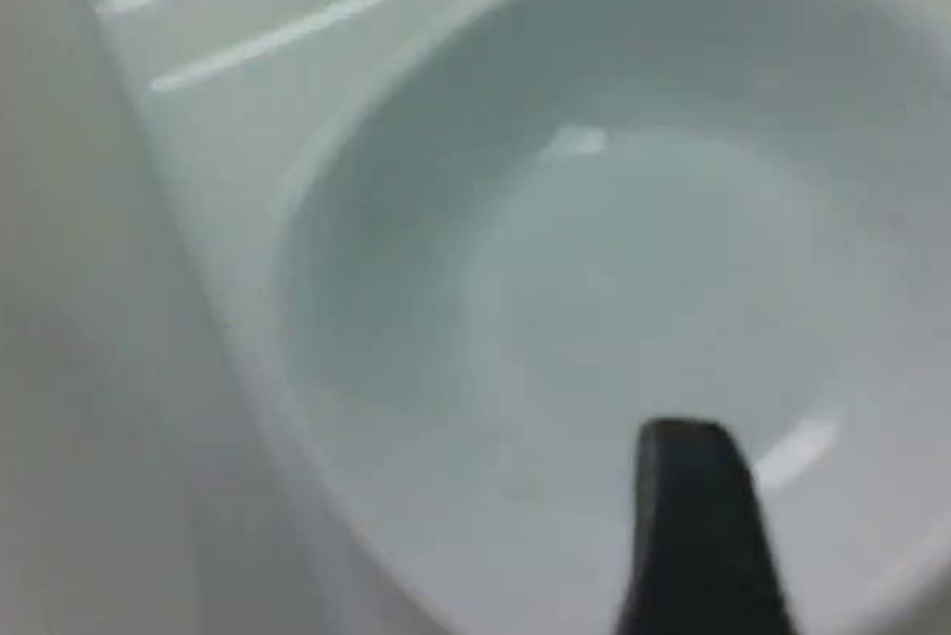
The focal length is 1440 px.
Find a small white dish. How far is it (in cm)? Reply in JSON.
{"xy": [684, 198], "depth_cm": 28.1}
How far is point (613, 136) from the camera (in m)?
0.283
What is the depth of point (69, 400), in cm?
17.5
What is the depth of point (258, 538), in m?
0.254
